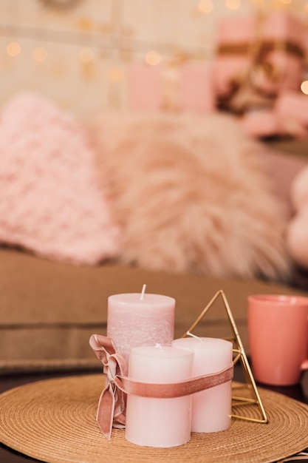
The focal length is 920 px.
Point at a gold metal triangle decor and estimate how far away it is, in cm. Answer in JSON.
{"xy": [242, 357], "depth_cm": 108.2}
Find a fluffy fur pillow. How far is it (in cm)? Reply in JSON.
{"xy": [190, 194], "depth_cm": 175.6}
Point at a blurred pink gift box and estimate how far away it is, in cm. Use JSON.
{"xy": [259, 55], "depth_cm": 278.2}
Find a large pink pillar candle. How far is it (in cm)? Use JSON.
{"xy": [156, 410], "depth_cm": 96.8}
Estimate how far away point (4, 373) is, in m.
1.34
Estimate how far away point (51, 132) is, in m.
1.89
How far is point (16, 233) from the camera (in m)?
1.73
